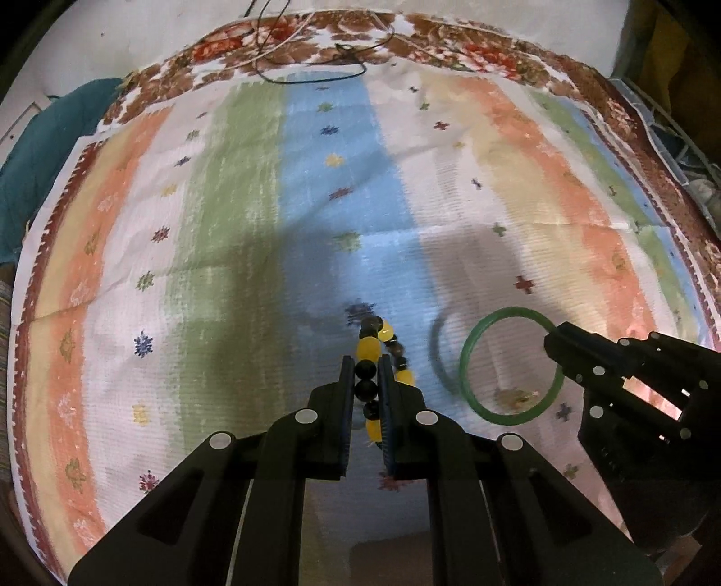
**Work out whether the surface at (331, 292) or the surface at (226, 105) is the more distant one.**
surface at (226, 105)

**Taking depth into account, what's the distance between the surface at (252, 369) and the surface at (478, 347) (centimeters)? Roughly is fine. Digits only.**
16

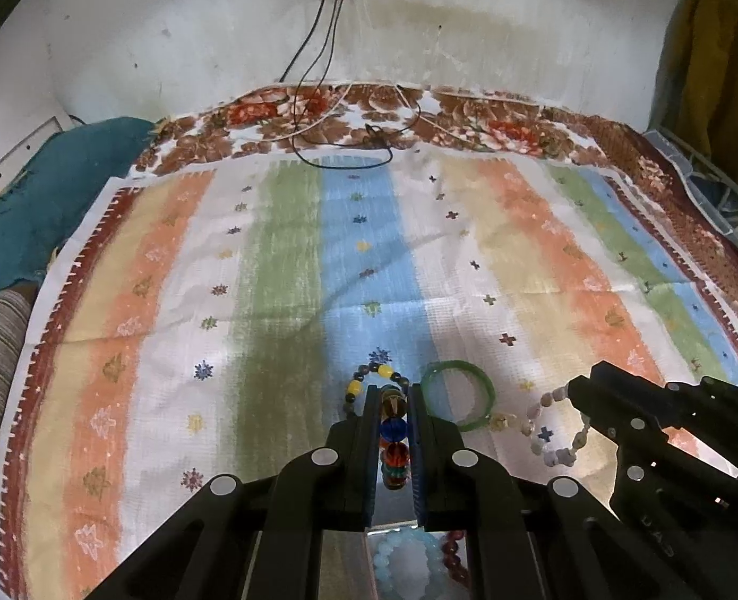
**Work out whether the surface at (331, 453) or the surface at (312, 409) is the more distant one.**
surface at (312, 409)

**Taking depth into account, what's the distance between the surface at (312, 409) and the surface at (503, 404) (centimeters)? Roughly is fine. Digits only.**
18

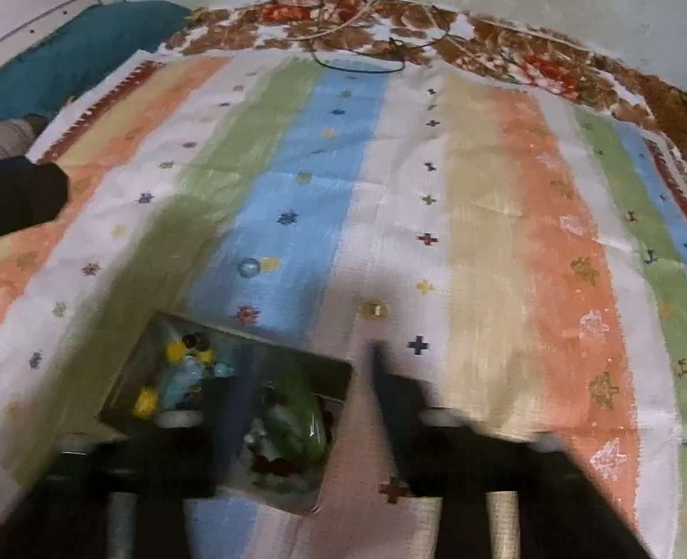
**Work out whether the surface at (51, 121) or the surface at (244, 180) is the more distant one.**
surface at (51, 121)

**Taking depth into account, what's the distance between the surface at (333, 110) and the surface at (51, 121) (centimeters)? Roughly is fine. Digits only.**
57

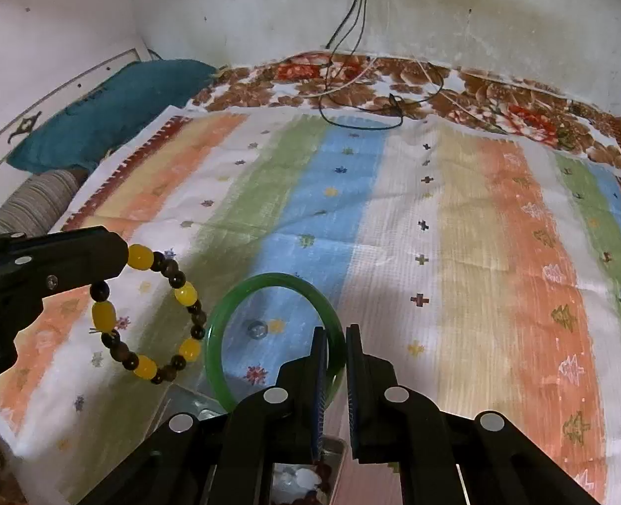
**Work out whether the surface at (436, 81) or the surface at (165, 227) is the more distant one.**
surface at (436, 81)

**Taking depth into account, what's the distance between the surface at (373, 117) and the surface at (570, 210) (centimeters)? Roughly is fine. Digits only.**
45

